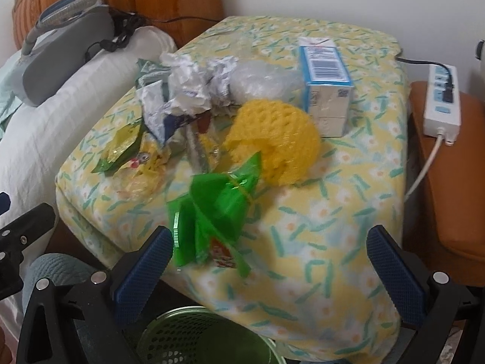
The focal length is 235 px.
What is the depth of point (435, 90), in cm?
29.9
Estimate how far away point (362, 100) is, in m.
0.264
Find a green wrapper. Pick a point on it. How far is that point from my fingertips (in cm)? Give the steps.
Where the fingertips would meet: pixel (271, 227), depth: about 12.9 cm
Green wrapper: pixel (217, 212), depth: about 14.8 cm
Forward = object depth - fingertip depth = 14.8 - 12.9 = 1.9 cm
Right of the fingertips: about -3.5 cm
Down from the fingertips: about -0.4 cm
Straight-line distance = sqrt(forward^2 + right^2 + down^2) = sqrt(1.9^2 + (-3.5)^2 + (-0.4)^2) = 4.0 cm
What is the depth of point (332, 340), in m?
0.125
